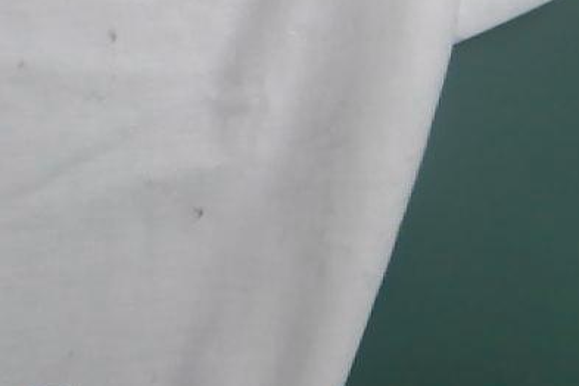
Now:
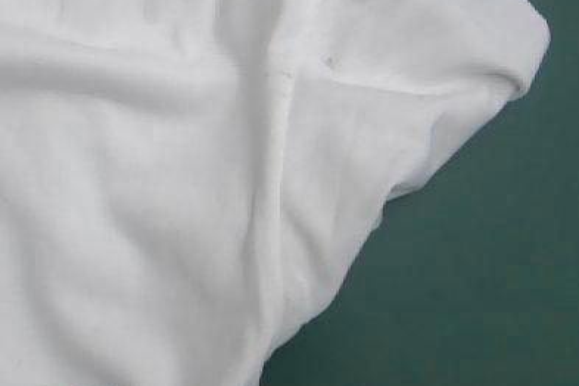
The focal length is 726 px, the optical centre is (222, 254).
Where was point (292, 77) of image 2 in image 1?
[284, 90]
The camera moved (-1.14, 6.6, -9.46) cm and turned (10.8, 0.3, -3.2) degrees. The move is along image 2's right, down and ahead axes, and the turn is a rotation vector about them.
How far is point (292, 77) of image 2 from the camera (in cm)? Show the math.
Same point in image 1: (284, 90)
Lens distortion: small
Corrected for the turn = (284, 90) rotated by (-10.8, -0.3, 3.2) degrees = (284, 233)
Disparity in y = 233 - 77 = 156 px
Pixels from centre = 233 - 254 = -21 px
Depth = (focal length * move down - pixels from centre * move ahead) / disparity = (726 * 6.6 - (-21) * (-9.46)) / 156 = (4791.6 - 198.66) / 156 = 4592.94 / 156 = 29.4 cm
